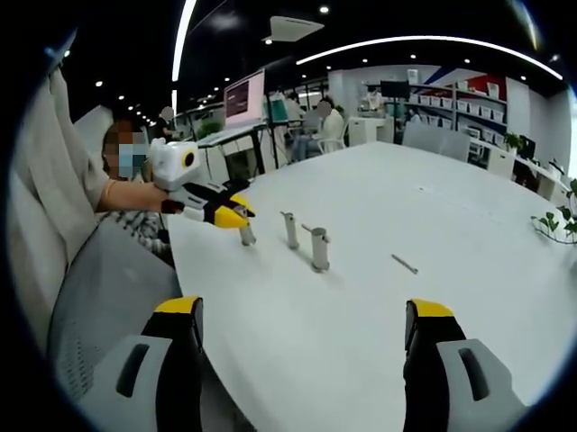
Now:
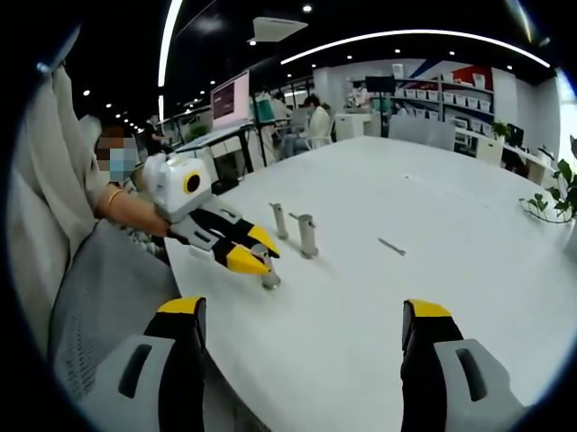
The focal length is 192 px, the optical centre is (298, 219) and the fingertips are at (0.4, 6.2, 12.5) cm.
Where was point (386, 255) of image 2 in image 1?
[398, 272]
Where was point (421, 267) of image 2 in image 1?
[432, 283]
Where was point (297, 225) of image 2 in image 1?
[309, 237]
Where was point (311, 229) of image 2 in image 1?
[324, 244]
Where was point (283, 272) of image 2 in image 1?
[292, 282]
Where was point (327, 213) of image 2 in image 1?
[340, 224]
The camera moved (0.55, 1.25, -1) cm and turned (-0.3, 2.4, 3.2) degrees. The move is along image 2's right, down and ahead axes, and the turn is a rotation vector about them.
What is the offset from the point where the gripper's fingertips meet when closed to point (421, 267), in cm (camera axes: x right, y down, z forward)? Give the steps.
Match in image 1: (432, 283)
Lens distortion: too large to triangulate
Depth ≈ 22.4 cm
Right of the camera ≈ 17.3 cm
Down from the camera ≈ 6.8 cm
Offset = (right, down, depth) − fingertips = (17.3, 6.8, 22.4) − (0.4, 6.2, 12.5) = (16.9, 0.6, 9.9) cm
Between the fingers? no
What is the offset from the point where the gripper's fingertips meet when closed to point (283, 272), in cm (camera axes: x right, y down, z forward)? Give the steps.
Match in image 1: (292, 282)
Lens distortion: small
Corrected for the turn = (292, 282) rotated by (0.3, -2.4, -3.2) degrees = (287, 281)
Disparity in y = 281 − 272 = 9 px, too small to triangulate
Depth ≈ 26.3 cm
Right of the camera ≈ -2.1 cm
Down from the camera ≈ 7.5 cm
Offset = (right, down, depth) − fingertips = (-2.1, 7.5, 26.3) − (0.4, 6.2, 12.5) = (-2.5, 1.3, 13.8) cm
Between the fingers? no
